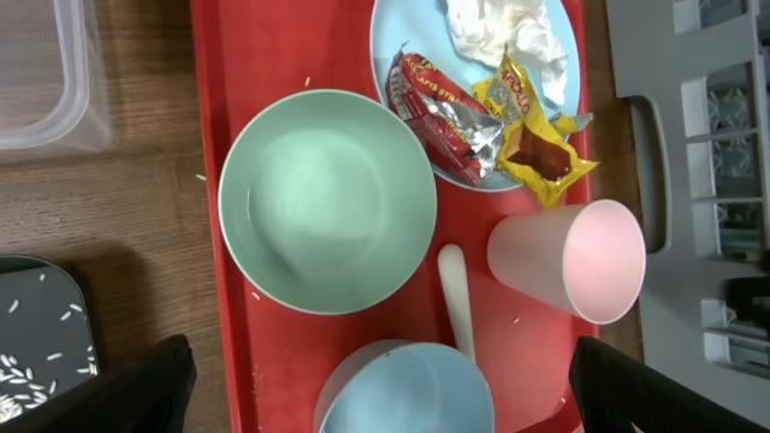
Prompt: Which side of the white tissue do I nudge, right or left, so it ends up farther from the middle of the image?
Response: Left.

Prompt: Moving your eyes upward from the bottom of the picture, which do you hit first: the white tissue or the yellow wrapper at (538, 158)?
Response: The yellow wrapper.

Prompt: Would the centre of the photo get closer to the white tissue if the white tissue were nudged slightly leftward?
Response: Yes.

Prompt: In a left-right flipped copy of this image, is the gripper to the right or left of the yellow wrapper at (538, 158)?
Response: Right.

